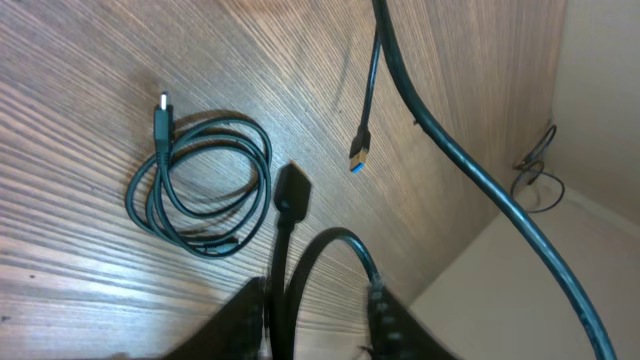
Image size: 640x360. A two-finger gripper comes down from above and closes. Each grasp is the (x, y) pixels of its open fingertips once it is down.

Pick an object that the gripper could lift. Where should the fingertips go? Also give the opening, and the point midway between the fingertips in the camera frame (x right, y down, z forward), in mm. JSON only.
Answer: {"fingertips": [[341, 156], [363, 155]], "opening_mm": 35, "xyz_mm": [37, -29, 378]}

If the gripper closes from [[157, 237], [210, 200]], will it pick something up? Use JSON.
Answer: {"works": true}

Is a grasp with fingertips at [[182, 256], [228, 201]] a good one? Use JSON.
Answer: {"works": true}

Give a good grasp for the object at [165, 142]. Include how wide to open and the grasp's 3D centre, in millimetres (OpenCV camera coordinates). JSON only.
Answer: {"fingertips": [[129, 190], [197, 182]], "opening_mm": 50, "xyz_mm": [-124, 4, 258]}

